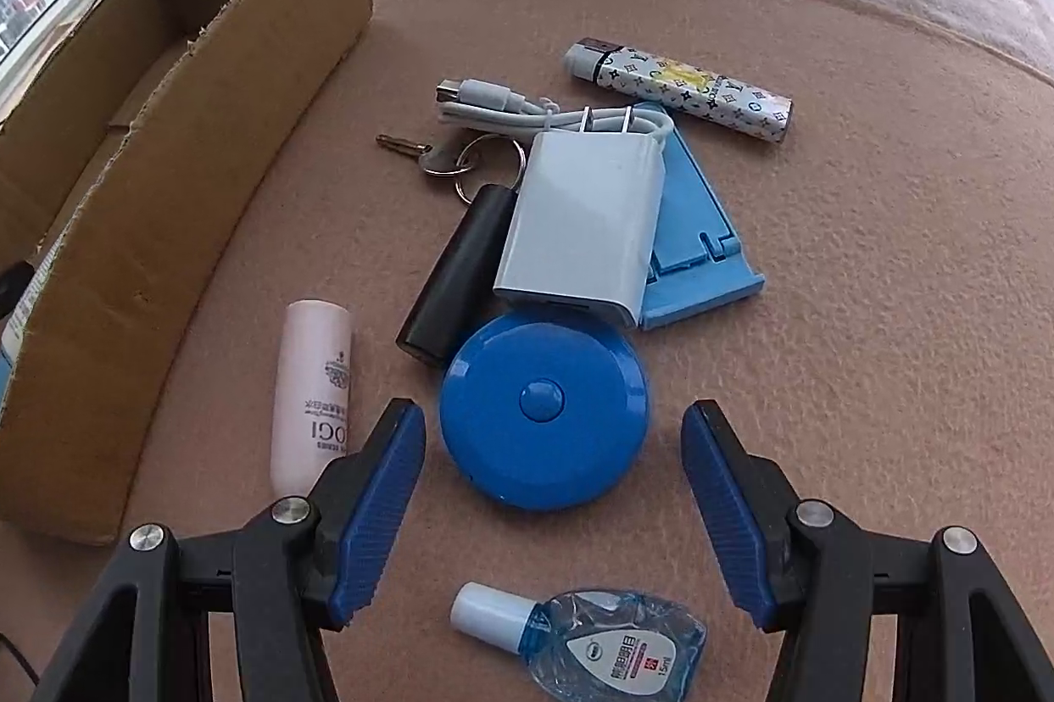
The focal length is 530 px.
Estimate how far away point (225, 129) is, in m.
0.144
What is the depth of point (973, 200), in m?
0.147
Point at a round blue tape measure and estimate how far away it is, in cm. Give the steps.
Pixel: (546, 390)
Endpoints: (444, 380), (644, 437)
Size in the image = sqrt((644 - 444)**2 + (437 - 380)**2) = 208 px
Physical size ~ 4.8 cm
Distance = focal length * physical size / size in the image = 530 * 4.8 / 208 = 12.2 cm
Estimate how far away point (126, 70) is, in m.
0.212
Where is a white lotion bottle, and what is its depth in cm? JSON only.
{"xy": [310, 375], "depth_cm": 12.0}
